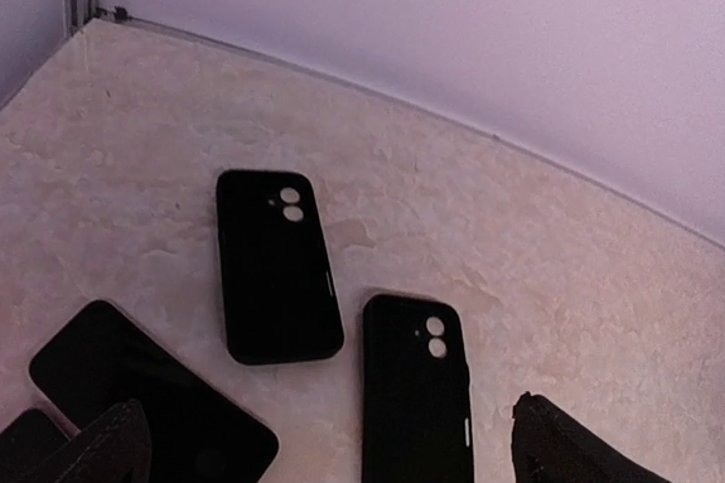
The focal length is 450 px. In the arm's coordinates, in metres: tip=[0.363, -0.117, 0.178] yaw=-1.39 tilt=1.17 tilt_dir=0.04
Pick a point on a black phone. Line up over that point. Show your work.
Black phone: pixel (213, 452)
Where the gripper would land: (239, 481)
Error right in the image ~ -0.015 m
Error up in the image ~ 0.016 m
Image right, in the arm's axes = (cos(yaw), sin(yaw)) = (cos(-1.39), sin(-1.39)) = (0.180, -0.984)
Image up, in the arm's axes = (-sin(yaw), cos(yaw)) = (0.984, 0.180)
Move = error right * image right + error up * image up = -0.015 * (0.180, -0.984) + 0.016 * (0.984, 0.180) = (0.013, 0.018) m
Target = tip + move = (0.363, -0.117) + (0.013, 0.018) = (0.376, -0.099) m
Length of the move = sqrt(0.013**2 + 0.018**2) = 0.022 m
Lined up before the move (within 0.02 m)? 0.022 >= 0.02, so no
